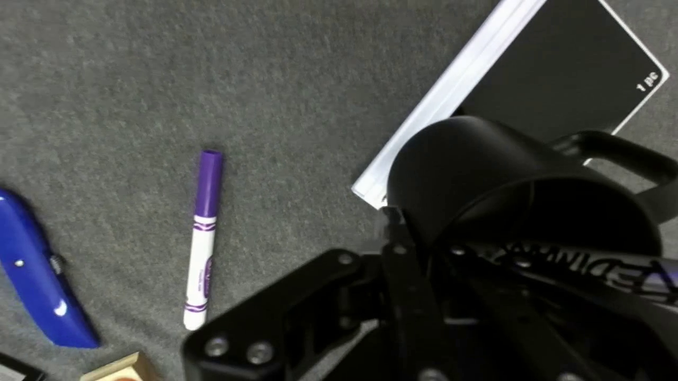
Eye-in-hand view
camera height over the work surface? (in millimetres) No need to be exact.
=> ~268 millimetres.
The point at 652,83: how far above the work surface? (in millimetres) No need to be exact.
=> ~15 millimetres.
